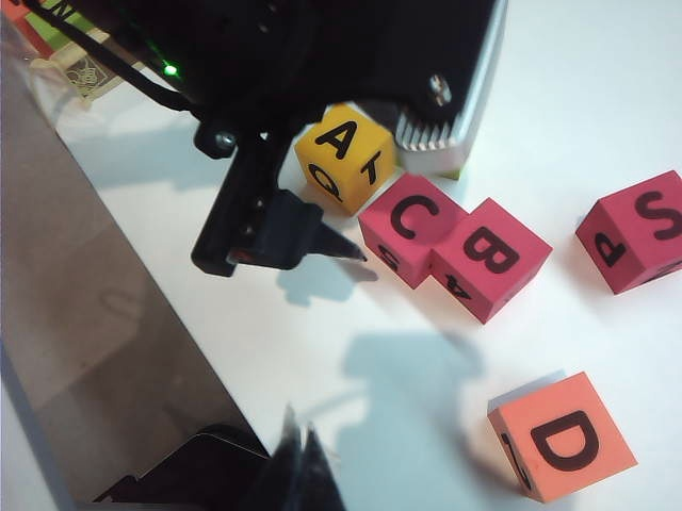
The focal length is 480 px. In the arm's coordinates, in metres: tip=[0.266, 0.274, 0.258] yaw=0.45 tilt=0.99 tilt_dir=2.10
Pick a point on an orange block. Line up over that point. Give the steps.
Orange block: at (562, 442)
Spot straight below the gripper: (383, 467)
Gap right in the picture ≈ 0.096 m
Gap up in the picture ≈ 0.013 m
Picture right, in the arm's axes = (cos(yaw), sin(yaw)) = (cos(0.45), sin(0.45)) = (0.900, 0.435)
Picture up, in the arm's axes = (-sin(yaw), cos(yaw)) = (-0.435, 0.900)
Move = gap right · picture right + gap up · picture up = 0.096 · (0.900, 0.435) + 0.013 · (-0.435, 0.900) = (0.081, 0.053) m
New position = tip + move = (0.266, 0.274) + (0.081, 0.053) = (0.347, 0.327) m
Length of the move = √(0.081² + 0.053²) = 0.097 m
Lined up before moving (within 0.02 m)? 0.097 ≥ 0.02, so no
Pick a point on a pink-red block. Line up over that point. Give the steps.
Pink-red block: at (631, 231)
Spot straight below the gripper: (383, 467)
Gap right in the picture ≈ 0.153 m
Gap up in the picture ≈ 0.130 m
Picture right, in the arm's axes = (cos(yaw), sin(yaw)) = (cos(0.45), sin(0.45)) = (0.900, 0.435)
Picture up, in the arm's axes = (-sin(yaw), cos(yaw)) = (-0.435, 0.900)
Move = gap right · picture right + gap up · picture up = 0.153 · (0.900, 0.435) + 0.130 · (-0.435, 0.900) = (0.081, 0.184) m
New position = tip + move = (0.266, 0.274) + (0.081, 0.184) = (0.347, 0.458) m
Length of the move = √(0.081² + 0.184²) = 0.201 m
Lined up before moving (within 0.02 m)? 0.201 ≥ 0.02, so no
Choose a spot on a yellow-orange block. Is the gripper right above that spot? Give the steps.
Yellow-orange block: at (344, 153)
Spot straight below the gripper: (383, 467)
Gap right in the picture ≈ -0.020 m
Gap up in the picture ≈ 0.198 m
Picture right, in the arm's axes = (cos(yaw), sin(yaw)) = (cos(0.45), sin(0.45)) = (0.900, 0.435)
Picture up, in the arm's axes = (-sin(yaw), cos(yaw)) = (-0.435, 0.900)
Move = gap right · picture right + gap up · picture up = -0.020 · (0.900, 0.435) + 0.198 · (-0.435, 0.900) = (-0.104, 0.170) m
New position = tip + move = (0.266, 0.274) + (-0.104, 0.170) = (0.162, 0.444) m
Length of the move = √((-0.104)² + 0.170²) = 0.199 m
Lined up (within 0.02 m)? 0.199 ≥ 0.02, so no
